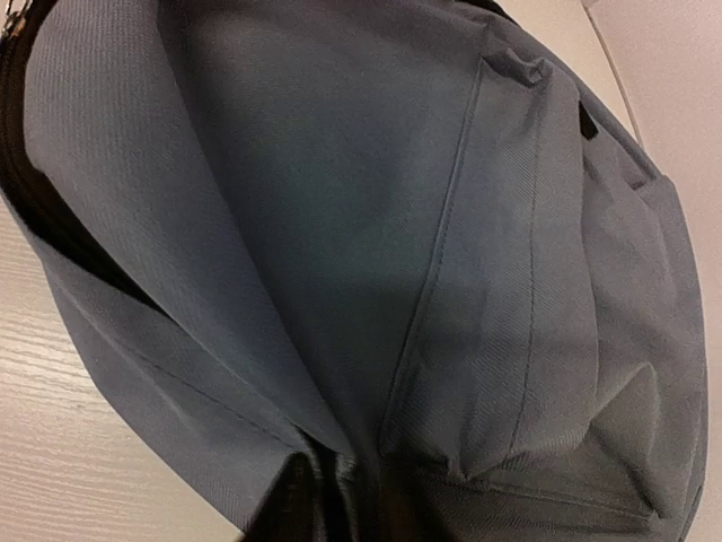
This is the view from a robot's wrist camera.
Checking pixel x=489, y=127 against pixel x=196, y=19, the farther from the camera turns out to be pixel x=489, y=127.
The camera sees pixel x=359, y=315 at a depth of 13.5cm.
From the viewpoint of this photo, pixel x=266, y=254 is 12.8cm away.
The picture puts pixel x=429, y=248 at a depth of 14.9cm.
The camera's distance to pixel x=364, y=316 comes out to 13.5cm.
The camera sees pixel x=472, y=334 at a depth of 13.8cm.
